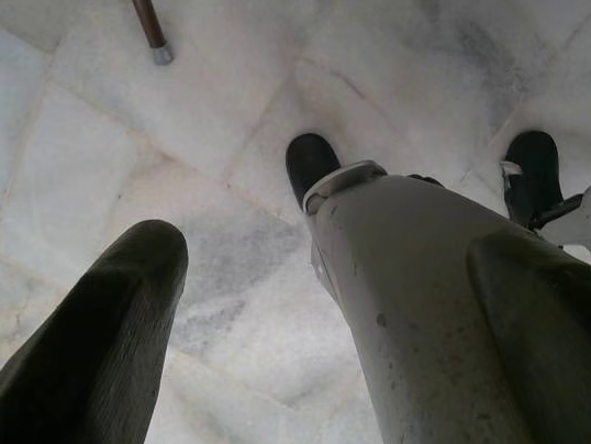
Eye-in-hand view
Please report the distance between the lens and the point at [561, 152]. Tell me briefly. The estimated depth of the point at [561, 152] from the camera is 58.7 cm.
Please report the distance between the lens and the floor at [218, 102]. Tell me briefly. The estimated depth of the floor at [218, 102] from the camera is 57.1 cm.
Please report the distance between the lens and the point at [151, 331]. Tell me briefly. The estimated depth of the point at [151, 331] from the camera is 7.8 cm.
Please report the distance between the lens and the point at [299, 391]. Tell me briefly. The estimated depth of the point at [299, 391] from the camera is 64.0 cm.
Please report the distance between the lens and the point at [237, 161]. Tell me briefly. The estimated depth of the point at [237, 161] from the camera is 58.3 cm.
Please report the distance between the lens and the point at [237, 425]. Tell me briefly. The estimated depth of the point at [237, 425] from the camera is 64.8 cm.
distance from camera to the point at [19, 103]? Tell me briefly. The range from the camera to the point at [19, 103] is 57.0 cm.
